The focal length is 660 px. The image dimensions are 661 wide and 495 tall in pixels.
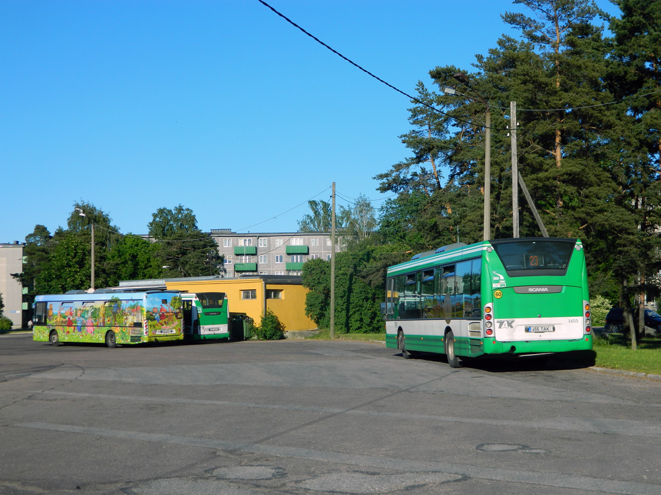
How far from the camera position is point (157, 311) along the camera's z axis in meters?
32.8

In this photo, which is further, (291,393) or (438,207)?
(438,207)

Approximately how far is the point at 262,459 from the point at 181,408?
4.36 meters

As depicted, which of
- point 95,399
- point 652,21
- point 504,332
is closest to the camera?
point 95,399

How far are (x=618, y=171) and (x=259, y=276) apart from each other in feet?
80.5

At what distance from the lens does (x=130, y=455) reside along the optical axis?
24.2 feet

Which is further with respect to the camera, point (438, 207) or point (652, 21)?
point (438, 207)

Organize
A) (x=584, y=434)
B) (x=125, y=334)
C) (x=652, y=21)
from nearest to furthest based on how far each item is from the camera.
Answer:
(x=584, y=434) → (x=652, y=21) → (x=125, y=334)

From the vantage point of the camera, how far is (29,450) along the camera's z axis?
783cm

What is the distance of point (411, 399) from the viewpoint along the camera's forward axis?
11.6m

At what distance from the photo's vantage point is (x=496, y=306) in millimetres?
15617

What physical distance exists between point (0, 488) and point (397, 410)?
5963 millimetres

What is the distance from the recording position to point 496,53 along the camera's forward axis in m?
43.8

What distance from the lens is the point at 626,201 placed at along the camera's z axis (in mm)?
27734

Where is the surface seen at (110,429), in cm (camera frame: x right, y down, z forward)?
(-306, 253, 919)

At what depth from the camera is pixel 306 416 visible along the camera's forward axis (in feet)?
32.4

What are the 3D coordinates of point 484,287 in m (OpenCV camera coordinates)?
(3.67, 0.96, 15.74)

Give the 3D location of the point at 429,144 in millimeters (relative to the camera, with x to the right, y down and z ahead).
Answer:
(7046, -7323, 46906)

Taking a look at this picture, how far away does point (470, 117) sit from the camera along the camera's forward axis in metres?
43.6

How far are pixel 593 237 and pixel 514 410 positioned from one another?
66.5ft

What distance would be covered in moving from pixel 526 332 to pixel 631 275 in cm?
1229

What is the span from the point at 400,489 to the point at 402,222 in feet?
148

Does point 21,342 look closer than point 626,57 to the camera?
No
